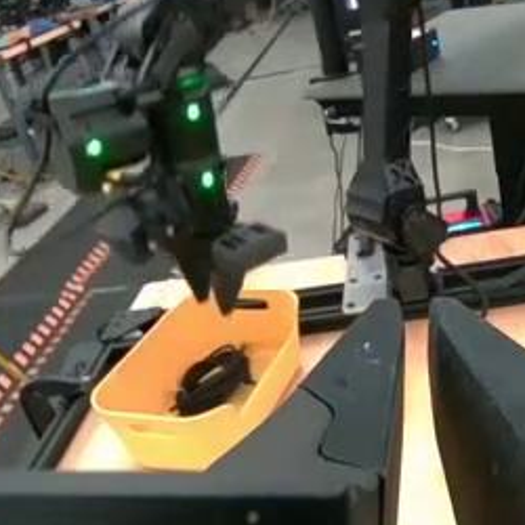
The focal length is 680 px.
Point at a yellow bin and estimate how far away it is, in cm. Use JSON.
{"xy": [173, 442], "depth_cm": 58.2}
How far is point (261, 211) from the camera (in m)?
3.13
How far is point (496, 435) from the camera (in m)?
0.07
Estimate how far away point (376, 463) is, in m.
0.06
